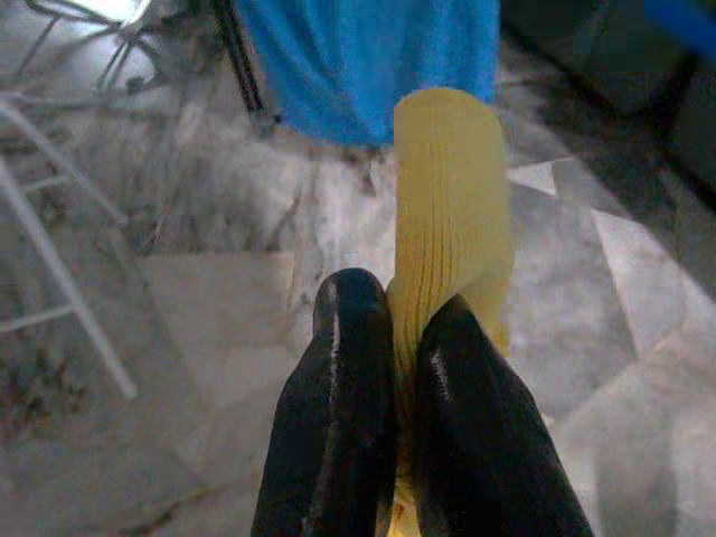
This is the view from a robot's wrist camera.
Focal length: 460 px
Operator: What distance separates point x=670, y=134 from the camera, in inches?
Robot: I'd say 35.3 in.
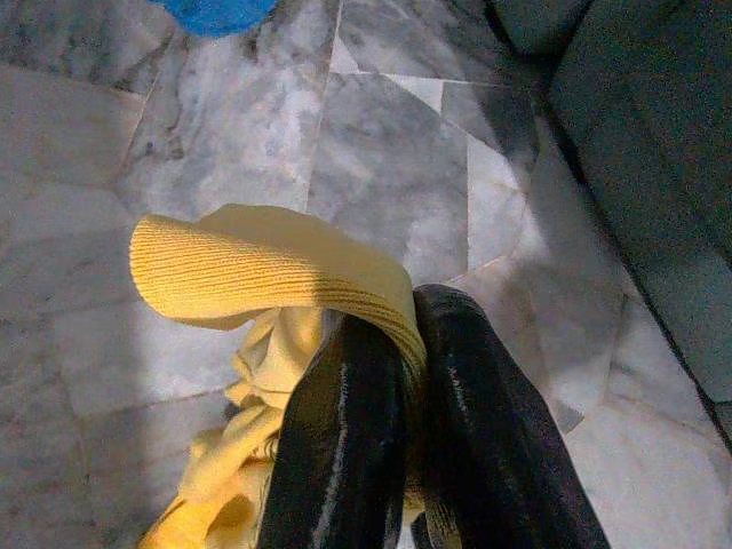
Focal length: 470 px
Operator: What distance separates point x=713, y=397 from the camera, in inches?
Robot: I'd say 31.2 in.
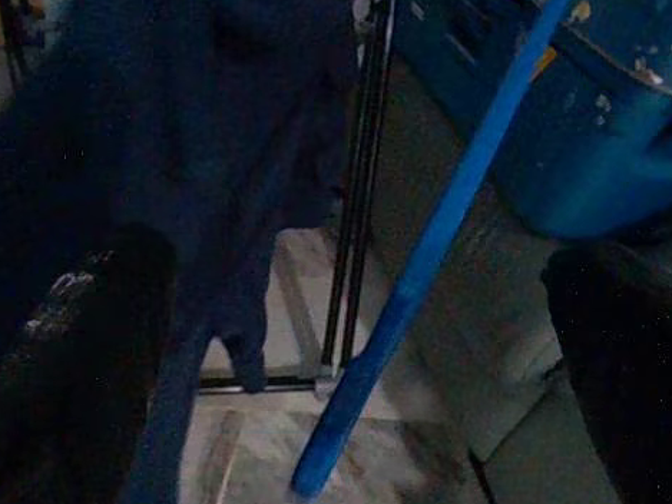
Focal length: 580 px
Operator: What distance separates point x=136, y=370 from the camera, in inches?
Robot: I'd say 2.9 in.
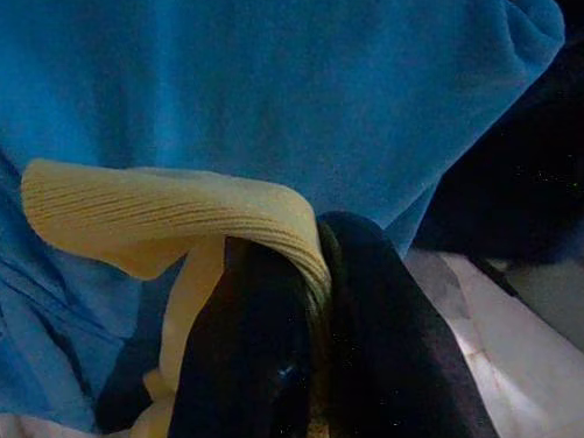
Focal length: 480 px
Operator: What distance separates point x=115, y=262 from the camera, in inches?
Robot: I'd say 3.7 in.
